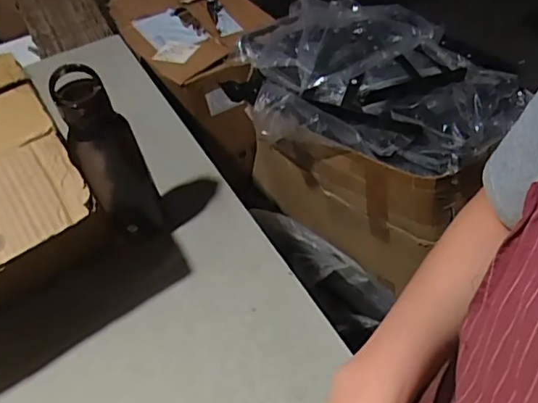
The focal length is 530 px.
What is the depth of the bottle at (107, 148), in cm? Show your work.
Endpoints: (68, 63), (138, 233)
Physical span ≈ 22.1 cm
Span in pixels = √((138 − 68)² + (233 − 63)²) = 184 px
Depth = focal length × physical span ÷ span in pixels = 530 × 22.1 ÷ 184 = 63.7 cm
